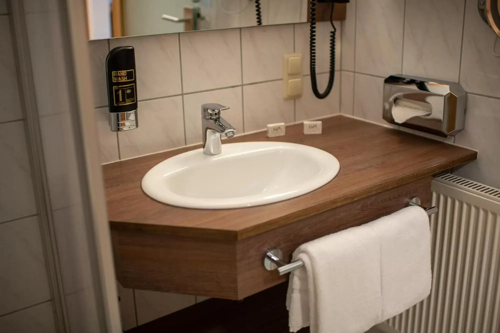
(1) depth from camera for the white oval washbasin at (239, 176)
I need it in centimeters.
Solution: The depth is 209.5 cm.
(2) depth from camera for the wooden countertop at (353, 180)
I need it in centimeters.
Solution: The depth is 190.1 cm.
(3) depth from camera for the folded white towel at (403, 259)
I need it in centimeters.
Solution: The depth is 190.0 cm.
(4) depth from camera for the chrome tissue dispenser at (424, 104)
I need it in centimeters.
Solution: The depth is 212.9 cm.
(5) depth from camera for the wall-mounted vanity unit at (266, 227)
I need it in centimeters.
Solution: The depth is 170.7 cm.
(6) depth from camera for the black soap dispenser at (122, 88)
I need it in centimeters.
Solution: The depth is 193.8 cm.
